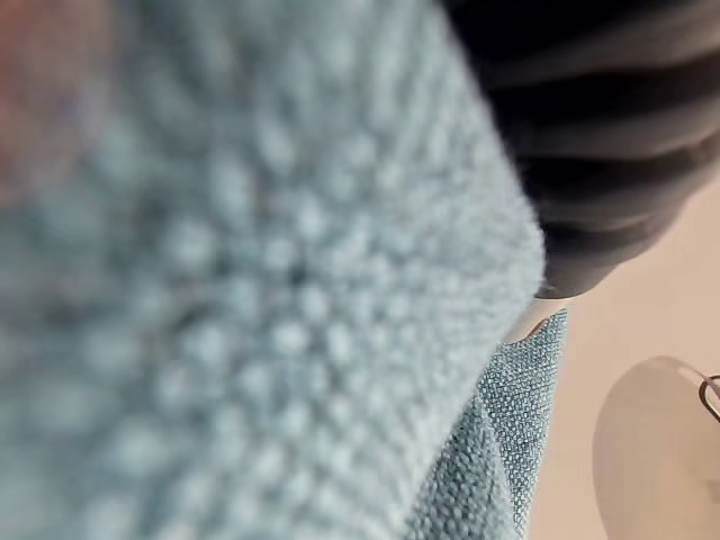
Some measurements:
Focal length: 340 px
From this vantage point, how far off is pixel column 430, row 253?
2.7 inches
Give the depth of pixel column 429, row 250 relative to the camera.
2.7 inches
Determine the distance from pixel column 358, row 468 to pixel column 351, row 259.
1.6 inches
I'd like the distance from the camera to pixel column 435, row 262.
2.8 inches
